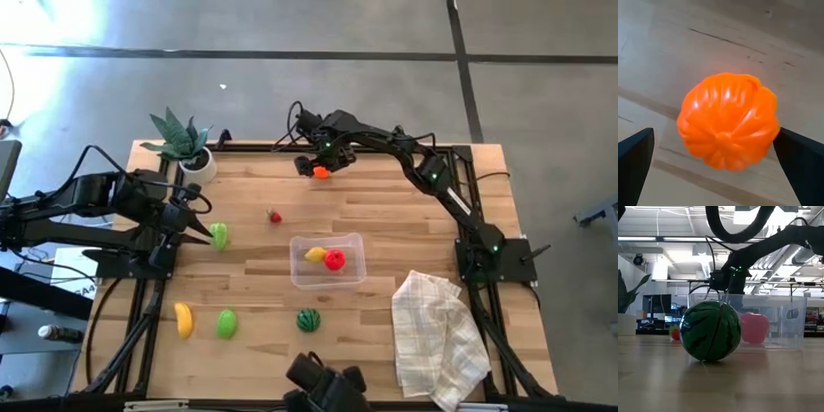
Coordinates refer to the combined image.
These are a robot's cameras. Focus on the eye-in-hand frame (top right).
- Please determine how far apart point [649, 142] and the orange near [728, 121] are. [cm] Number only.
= 4.3
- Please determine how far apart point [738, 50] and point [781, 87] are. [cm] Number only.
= 3.4
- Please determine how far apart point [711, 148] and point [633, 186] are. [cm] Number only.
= 3.9
